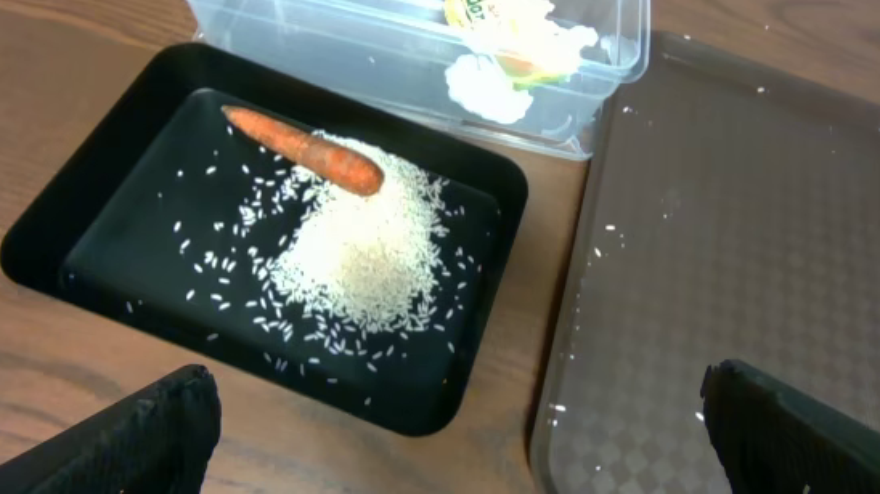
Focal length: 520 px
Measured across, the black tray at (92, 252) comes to 19 centimeters.
